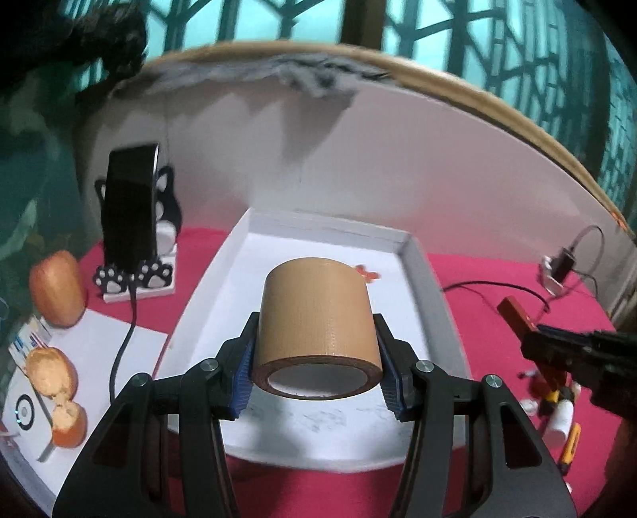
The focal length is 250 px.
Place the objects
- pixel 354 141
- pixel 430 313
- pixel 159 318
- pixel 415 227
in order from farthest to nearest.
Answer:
pixel 415 227 → pixel 354 141 → pixel 430 313 → pixel 159 318

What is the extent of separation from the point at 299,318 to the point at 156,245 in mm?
241

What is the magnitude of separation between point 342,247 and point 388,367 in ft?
0.982

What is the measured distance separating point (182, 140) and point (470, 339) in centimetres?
46.9

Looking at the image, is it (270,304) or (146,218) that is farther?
(146,218)

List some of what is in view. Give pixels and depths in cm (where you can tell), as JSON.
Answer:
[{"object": "white tray", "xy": [422, 279], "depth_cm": 29.9}, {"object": "cat-paw stand", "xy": [163, 254]}]

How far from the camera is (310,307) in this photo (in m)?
0.086

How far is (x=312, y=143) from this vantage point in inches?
11.71

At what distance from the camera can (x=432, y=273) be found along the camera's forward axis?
0.283 metres

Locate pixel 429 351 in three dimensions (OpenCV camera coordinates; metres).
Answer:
(0.125, 0.099, 0.235)

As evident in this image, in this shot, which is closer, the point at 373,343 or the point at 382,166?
the point at 373,343

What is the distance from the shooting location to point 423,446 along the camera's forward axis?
0.143 ft

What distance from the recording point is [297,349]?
74 mm

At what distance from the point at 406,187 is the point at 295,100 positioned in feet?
0.655

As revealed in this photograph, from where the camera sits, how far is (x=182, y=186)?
31.8 cm

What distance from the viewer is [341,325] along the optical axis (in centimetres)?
8.3

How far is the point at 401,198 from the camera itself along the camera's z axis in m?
0.347

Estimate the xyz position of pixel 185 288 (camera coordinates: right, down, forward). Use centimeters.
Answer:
(-15.5, 3.3, 26.5)
